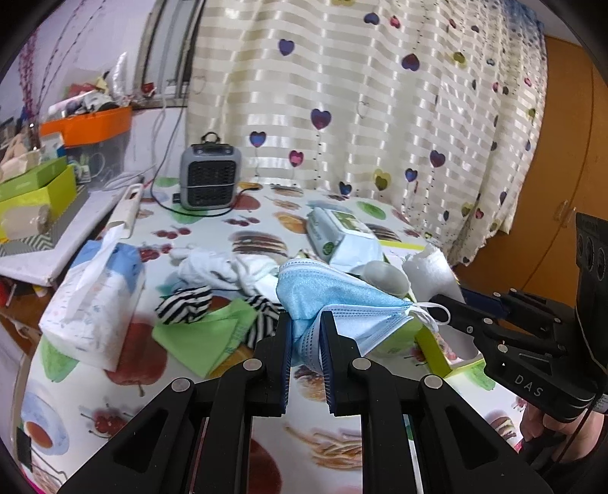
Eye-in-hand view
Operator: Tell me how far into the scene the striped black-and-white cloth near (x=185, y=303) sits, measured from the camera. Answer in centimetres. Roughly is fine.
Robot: 21 cm
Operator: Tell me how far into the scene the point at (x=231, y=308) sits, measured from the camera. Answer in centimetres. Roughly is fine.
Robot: 26 cm
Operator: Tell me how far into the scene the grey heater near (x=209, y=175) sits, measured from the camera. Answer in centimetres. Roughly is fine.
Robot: 39 cm
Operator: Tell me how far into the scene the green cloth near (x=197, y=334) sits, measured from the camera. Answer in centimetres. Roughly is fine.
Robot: 22 cm
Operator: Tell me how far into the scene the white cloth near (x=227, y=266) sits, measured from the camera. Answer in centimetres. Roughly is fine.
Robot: 27 cm
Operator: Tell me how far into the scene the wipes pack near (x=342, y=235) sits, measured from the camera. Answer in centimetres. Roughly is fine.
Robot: 35 cm
